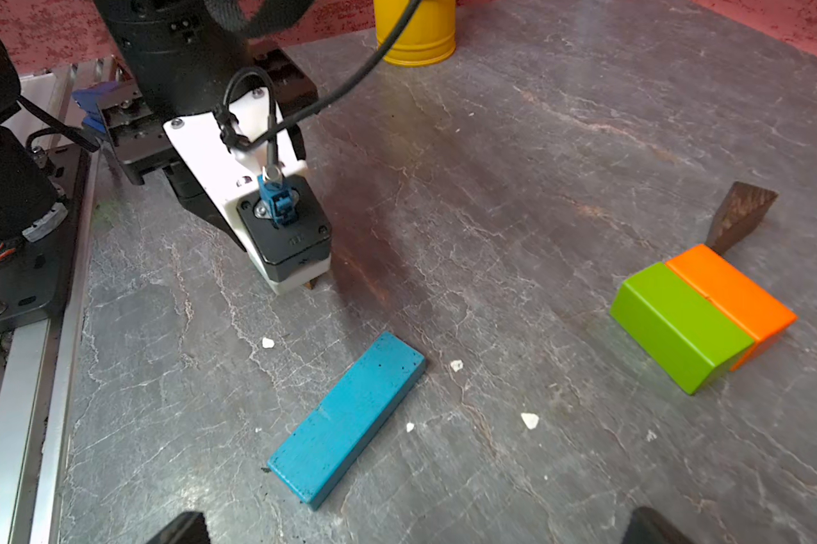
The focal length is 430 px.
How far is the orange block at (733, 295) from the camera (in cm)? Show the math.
Physical size ≈ 6.3 cm
Opposite edges: (702, 245), (767, 347)
Size in pixels = √((767 - 702)² + (347 - 245)²) = 121 px
Depth = focal length · physical size / size in pixels = 430 · 6.3 / 121 = 22.4 cm
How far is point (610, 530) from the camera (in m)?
0.194
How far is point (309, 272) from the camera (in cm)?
20.2
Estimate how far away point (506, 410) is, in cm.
23.1
